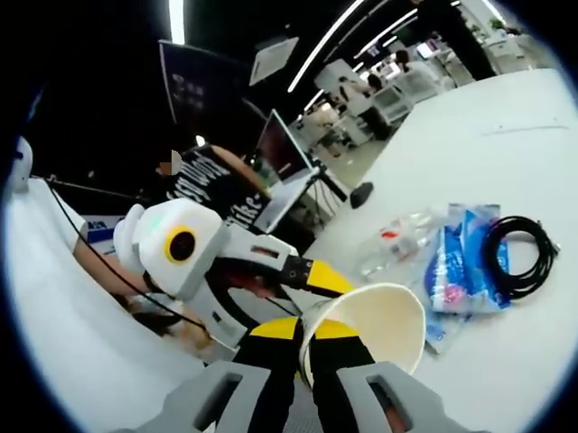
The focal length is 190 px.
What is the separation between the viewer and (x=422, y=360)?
14.6 centimetres

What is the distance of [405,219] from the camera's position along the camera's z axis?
0.894ft

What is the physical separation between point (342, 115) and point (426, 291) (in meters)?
4.107

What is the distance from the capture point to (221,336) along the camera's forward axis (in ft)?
0.399

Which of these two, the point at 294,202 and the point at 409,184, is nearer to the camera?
the point at 409,184

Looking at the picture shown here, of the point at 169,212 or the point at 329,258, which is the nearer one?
the point at 169,212

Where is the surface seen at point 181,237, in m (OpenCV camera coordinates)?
(-0.079, 0.007, 0.112)

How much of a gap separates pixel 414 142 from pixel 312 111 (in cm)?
440.5

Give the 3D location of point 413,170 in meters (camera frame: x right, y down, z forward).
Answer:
(0.310, -0.153, 0.437)

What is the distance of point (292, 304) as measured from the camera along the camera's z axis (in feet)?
1.452

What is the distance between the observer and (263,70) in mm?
2292

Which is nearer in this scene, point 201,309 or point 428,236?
point 201,309

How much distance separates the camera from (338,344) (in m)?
0.077

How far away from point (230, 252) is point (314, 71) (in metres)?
5.619

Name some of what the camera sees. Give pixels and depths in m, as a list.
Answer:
- cup [375,320]: 0.124 m
- laptop [289,149]: 0.594 m
- mouse [361,194]: 0.531 m

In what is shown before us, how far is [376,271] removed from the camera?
1.047 ft

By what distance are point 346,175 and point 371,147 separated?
0.812 metres

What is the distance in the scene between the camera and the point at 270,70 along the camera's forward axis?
2.427m
